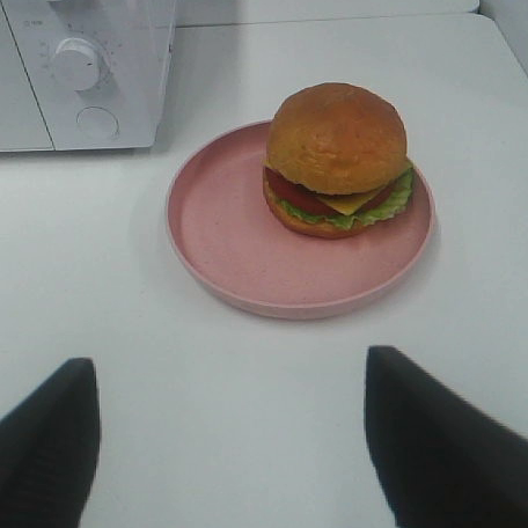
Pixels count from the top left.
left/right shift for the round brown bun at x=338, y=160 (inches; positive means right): 3.5
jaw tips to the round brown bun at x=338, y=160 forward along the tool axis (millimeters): 298
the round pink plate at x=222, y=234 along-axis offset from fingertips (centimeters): 34.2
